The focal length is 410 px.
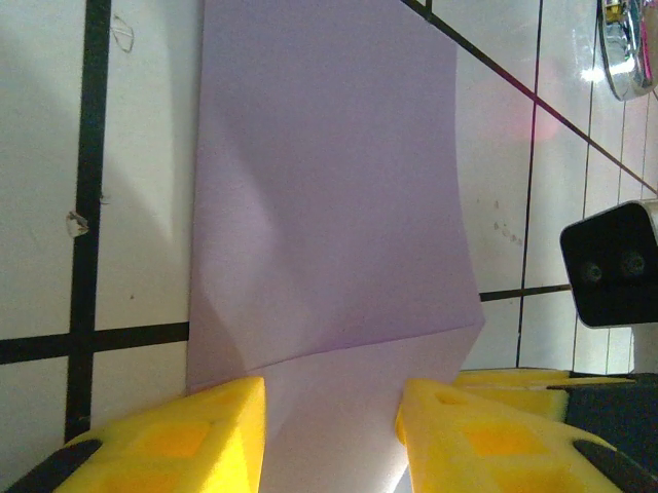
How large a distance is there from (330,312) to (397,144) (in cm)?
5.8

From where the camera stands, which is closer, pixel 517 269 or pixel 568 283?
pixel 517 269

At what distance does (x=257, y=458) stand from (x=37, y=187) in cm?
6.7

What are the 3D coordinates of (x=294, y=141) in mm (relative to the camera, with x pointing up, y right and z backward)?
(27, -8, -102)

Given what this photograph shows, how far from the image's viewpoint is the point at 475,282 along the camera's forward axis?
0.568ft

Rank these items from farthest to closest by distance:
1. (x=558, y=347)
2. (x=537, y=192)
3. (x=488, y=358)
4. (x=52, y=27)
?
(x=558, y=347), (x=537, y=192), (x=488, y=358), (x=52, y=27)

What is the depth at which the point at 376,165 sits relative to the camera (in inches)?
4.91

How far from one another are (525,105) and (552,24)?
61 millimetres

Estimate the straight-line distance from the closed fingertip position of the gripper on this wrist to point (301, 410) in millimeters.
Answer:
19

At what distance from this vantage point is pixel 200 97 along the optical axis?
85 mm

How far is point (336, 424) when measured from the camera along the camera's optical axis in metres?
0.118

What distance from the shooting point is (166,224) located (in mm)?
81

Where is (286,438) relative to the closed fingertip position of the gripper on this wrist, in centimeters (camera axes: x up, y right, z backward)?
(-1.5, -1.2, -1.2)

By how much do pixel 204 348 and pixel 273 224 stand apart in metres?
0.033

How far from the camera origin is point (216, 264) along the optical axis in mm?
90

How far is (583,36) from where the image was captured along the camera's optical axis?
258 mm

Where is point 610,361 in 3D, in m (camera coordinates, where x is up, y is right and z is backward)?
(-0.099, 0.251, -0.357)

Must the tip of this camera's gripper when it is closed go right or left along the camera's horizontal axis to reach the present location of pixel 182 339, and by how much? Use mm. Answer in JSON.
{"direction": "left", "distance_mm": 32}

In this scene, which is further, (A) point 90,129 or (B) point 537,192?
(B) point 537,192

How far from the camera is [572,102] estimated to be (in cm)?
24.9

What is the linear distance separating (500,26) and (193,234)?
0.549 ft

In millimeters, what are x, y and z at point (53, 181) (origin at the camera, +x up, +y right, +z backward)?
(11, -46, -68)

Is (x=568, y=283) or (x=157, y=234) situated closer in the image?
(x=157, y=234)

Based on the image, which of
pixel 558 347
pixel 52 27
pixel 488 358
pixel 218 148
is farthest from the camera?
pixel 558 347

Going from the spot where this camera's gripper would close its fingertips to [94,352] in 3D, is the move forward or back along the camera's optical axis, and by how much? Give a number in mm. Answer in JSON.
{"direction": "back", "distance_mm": 20}

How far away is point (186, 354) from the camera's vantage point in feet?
0.282

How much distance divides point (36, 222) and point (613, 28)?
35.6 cm
